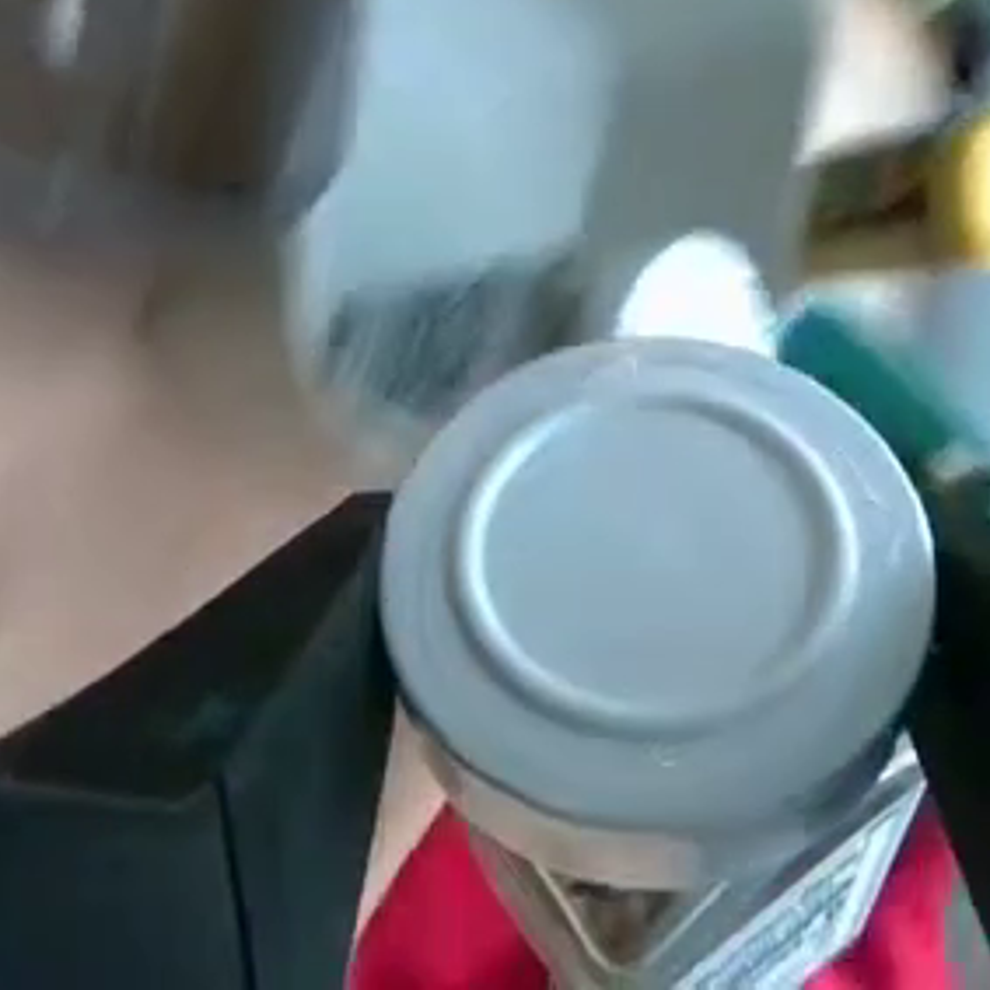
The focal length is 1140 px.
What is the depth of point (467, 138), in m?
0.345
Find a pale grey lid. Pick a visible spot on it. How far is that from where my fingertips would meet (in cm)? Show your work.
Where the fingertips would meet: pixel (631, 555), depth ≈ 10.9 cm
Pale grey lid: pixel (655, 564), depth ≈ 9.0 cm
Forward = object depth - fingertip depth = 9.0 - 10.9 = -1.9 cm
Right of the fingertips ≈ 0.0 cm
Down from the fingertips ≈ -0.2 cm
Straight-line distance = √(forward² + right² + down²) = √((-1.9)² + 0.0² + (-0.2)²) = 1.9 cm
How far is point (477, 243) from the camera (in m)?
0.345
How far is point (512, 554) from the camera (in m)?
0.091
